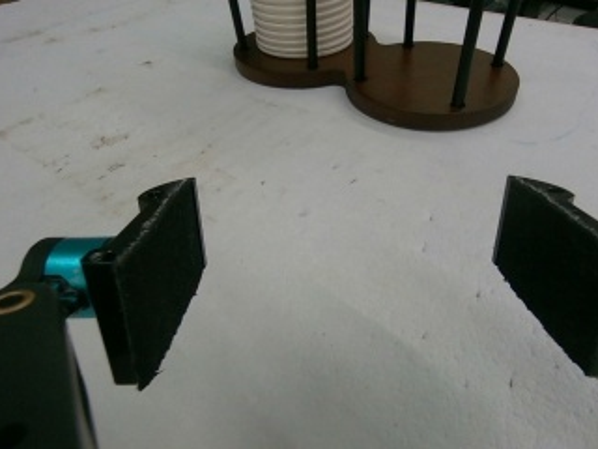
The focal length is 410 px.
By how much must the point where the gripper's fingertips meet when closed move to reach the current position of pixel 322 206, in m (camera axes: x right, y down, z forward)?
(-0.003, -0.015, 0.075)

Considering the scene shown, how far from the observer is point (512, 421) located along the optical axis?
0.114 metres

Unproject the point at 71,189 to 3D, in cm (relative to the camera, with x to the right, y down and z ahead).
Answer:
(-11.5, -1.8, 21.1)

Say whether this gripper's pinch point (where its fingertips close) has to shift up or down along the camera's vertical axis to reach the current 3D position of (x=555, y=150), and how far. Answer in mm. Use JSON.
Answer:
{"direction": "up", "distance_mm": 45}

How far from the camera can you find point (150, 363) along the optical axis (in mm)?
80

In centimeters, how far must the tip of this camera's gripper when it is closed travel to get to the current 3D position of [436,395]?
5.4

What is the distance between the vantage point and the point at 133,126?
0.833 feet

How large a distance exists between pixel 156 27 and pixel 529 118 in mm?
342

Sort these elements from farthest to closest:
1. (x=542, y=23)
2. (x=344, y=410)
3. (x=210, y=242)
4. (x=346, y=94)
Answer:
(x=542, y=23) > (x=346, y=94) > (x=210, y=242) > (x=344, y=410)

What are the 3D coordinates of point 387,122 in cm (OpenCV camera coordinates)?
(5.2, -5.9, 23.3)

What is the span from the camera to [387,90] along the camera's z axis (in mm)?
240

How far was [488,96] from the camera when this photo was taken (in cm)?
22.6

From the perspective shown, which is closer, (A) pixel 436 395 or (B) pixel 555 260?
(B) pixel 555 260

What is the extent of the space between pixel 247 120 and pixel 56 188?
0.109 m

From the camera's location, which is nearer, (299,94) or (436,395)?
(436,395)

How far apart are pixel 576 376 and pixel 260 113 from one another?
208 millimetres

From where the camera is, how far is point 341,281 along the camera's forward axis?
0.155m

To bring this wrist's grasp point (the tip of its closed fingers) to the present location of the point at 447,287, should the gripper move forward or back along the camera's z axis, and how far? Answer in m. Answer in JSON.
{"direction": "forward", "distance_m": 0.037}

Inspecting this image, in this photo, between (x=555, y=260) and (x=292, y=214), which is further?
(x=292, y=214)

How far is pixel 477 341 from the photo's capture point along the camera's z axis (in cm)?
13.3

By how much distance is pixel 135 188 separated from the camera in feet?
0.684

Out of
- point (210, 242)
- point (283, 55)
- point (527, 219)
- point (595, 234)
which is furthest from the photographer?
point (283, 55)

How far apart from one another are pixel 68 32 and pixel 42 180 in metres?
0.255

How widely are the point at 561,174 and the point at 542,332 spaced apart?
3.71 inches

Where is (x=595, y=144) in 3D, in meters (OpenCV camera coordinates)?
(0.155, -0.042, 0.204)

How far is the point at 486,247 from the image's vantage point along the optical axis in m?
0.161

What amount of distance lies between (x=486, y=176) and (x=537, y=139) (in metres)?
0.047
